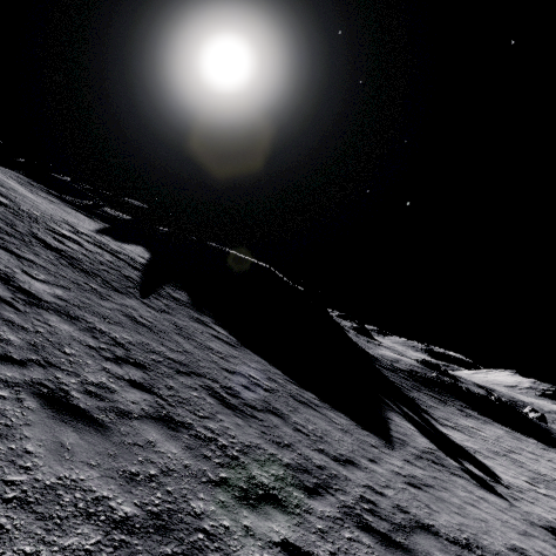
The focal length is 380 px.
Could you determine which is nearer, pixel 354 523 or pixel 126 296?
pixel 354 523

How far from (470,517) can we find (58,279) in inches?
521

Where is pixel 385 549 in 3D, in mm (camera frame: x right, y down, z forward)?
(1817, 4660, 6187)

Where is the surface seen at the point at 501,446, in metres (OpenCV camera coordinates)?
(14.63, 11.28, 25.31)

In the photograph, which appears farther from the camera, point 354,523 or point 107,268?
point 107,268

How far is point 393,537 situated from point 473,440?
1903 centimetres

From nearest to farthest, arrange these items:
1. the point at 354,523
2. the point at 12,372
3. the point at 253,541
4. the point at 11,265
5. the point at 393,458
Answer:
1. the point at 253,541
2. the point at 12,372
3. the point at 354,523
4. the point at 11,265
5. the point at 393,458

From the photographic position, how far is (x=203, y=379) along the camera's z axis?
948 centimetres

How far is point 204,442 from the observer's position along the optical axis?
6.49 metres

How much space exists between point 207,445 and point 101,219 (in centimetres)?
3017

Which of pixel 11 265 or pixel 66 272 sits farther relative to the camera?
pixel 66 272

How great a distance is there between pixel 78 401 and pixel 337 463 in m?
6.18

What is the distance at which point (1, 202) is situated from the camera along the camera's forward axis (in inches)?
671

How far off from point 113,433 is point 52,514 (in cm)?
181

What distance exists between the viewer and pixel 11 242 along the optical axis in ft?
38.9

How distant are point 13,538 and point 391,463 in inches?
403

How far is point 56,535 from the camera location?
332 cm

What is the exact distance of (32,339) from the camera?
6676mm

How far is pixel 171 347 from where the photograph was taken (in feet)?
34.4

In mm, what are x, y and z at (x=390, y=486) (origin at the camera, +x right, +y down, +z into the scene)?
(2748, 5206, 9148)

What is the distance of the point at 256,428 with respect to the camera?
27.2 feet

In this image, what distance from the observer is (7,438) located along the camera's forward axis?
13.5 ft

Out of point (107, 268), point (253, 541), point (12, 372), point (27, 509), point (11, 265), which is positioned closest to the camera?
point (27, 509)
